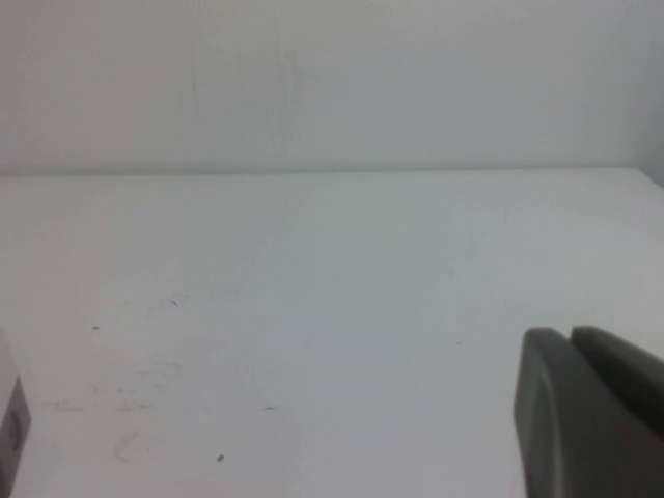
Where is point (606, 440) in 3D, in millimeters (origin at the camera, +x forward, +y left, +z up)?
(73, -32, -21)

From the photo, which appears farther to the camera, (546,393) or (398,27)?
(398,27)

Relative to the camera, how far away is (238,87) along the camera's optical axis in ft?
2.257

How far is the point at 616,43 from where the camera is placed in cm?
69.0

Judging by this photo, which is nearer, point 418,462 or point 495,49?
point 418,462

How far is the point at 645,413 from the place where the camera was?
81 mm

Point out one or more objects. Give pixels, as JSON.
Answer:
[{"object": "grey box", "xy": [9, 425]}]

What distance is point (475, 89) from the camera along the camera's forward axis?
0.706 metres

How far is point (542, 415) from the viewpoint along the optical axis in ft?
0.333

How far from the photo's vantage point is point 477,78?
69.9 cm

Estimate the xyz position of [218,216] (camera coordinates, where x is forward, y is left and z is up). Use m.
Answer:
(0.643, 0.108, 0.041)

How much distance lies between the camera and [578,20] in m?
0.675

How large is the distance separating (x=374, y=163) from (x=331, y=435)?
1.456 feet

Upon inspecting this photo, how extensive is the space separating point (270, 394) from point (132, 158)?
42.9 centimetres

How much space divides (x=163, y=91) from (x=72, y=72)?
0.094 meters

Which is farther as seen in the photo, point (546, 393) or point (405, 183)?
point (405, 183)

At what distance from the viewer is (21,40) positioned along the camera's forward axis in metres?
0.649

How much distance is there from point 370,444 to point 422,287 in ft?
0.593
